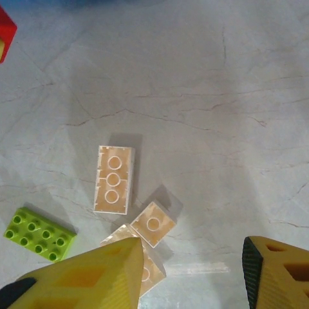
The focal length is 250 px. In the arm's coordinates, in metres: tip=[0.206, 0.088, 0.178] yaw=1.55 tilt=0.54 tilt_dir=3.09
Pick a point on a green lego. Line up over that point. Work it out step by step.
Green lego: pixel (39, 234)
Going straight down, the gripper lands at: (189, 202)
Gap right in the picture ≈ -0.149 m
Gap up in the picture ≈ -0.030 m
Picture right, in the arm's axes = (cos(yaw), sin(yaw)) = (cos(1.55), sin(1.55)) = (0.021, 1.000)
Picture up, in the arm's axes = (-sin(yaw), cos(yaw)) = (-1.000, 0.021)
Move = gap right * picture right + gap up * picture up = -0.149 * (0.021, 1.000) + (-0.030) * (-1.000, 0.021) = (0.027, -0.150) m
New position = tip + move = (0.206, 0.088) + (0.027, -0.150) = (0.233, -0.062) m
Length of the move = sqrt(0.027^2 + (-0.150)^2) = 0.152 m
Lined up to begin with (within 0.02 m)? 0.152 >= 0.02, so no
